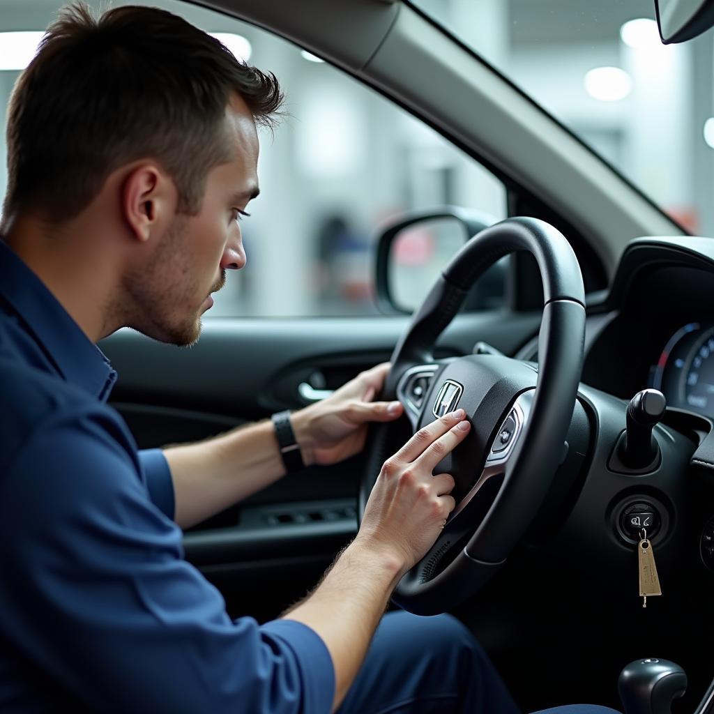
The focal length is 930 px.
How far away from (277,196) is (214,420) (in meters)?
3.61

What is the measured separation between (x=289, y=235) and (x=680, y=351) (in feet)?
13.9

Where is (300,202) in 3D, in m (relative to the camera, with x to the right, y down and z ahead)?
(-0.33, -0.90, 5.44)

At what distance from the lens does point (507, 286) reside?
6.50 feet

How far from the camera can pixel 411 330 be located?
148 centimetres

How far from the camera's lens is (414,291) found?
5.99 m

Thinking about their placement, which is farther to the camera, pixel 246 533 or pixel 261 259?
pixel 261 259

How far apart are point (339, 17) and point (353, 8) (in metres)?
0.03

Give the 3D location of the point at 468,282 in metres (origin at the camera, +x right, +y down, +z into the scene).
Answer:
(0.17, -0.11, 1.40)

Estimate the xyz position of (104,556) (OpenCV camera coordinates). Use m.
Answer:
(-0.20, 0.15, 0.72)

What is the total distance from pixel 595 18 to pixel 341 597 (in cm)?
109

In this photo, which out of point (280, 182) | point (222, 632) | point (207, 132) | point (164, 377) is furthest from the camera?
point (280, 182)

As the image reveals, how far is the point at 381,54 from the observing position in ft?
5.03

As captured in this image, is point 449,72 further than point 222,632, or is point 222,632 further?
point 449,72

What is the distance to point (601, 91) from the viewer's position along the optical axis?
292 centimetres

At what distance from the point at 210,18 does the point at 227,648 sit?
1.08 meters

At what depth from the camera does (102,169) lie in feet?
2.95

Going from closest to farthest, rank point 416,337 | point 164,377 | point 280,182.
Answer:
point 416,337
point 164,377
point 280,182

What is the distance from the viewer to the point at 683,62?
15.7ft

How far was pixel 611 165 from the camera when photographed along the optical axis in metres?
1.63

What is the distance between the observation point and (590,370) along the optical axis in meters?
1.51

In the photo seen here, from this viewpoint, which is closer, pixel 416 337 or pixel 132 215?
pixel 132 215

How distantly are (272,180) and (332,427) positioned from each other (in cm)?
391
